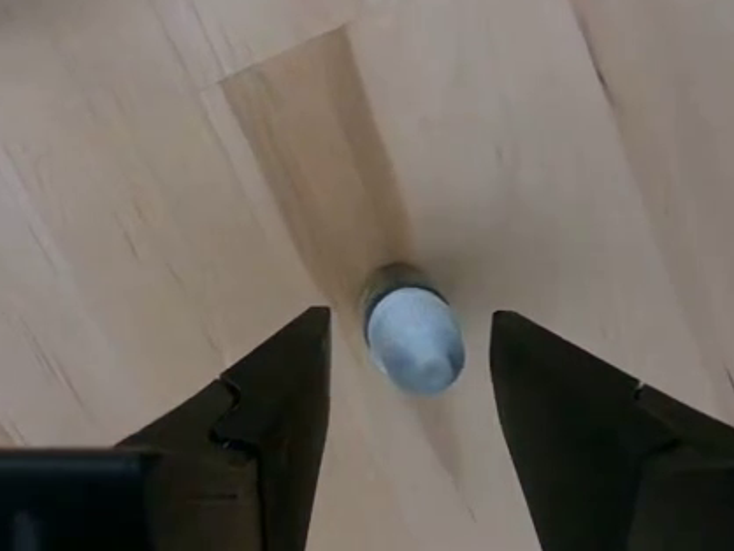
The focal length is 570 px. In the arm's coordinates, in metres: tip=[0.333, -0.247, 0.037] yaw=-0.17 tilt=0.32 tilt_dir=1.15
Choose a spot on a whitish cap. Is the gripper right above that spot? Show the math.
Whitish cap: at (415, 332)
Going straight down, the gripper lands at: (422, 339)
Offset right in the picture ≈ -0.004 m
Offset up in the picture ≈ 0.003 m
Picture right, in the arm's axes = (cos(yaw), sin(yaw)) = (cos(-0.17), sin(-0.17)) = (0.986, -0.169)
Picture up, in the arm's axes = (-sin(yaw), cos(yaw)) = (0.169, 0.986)
Move = offset right × picture right + offset up × picture up = -0.004 × (0.986, -0.169) + 0.003 × (0.169, 0.986) = (-0.003, 0.004) m
Target = tip + move = (0.333, -0.247) + (-0.003, 0.004) = (0.330, -0.243) m
Distance to move = √((-0.003)² + 0.004²) = 0.005 m
Lined up (within 0.02 m)? 0.005 < 0.02, so yes
